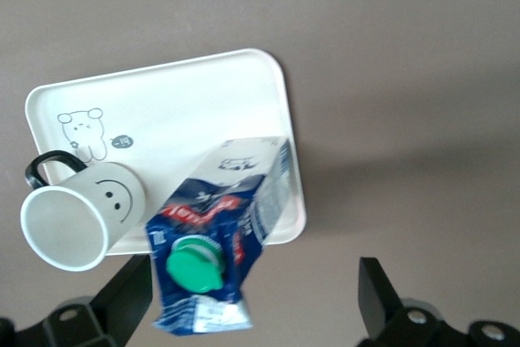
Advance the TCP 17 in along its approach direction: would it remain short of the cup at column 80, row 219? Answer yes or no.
No.
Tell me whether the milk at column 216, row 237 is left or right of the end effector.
Left.
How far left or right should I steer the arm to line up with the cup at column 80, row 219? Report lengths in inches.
8.8 in to the left.
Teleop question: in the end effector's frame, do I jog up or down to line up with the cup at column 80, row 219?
Down.
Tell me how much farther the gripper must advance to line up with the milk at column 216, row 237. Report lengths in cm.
4.8 cm.
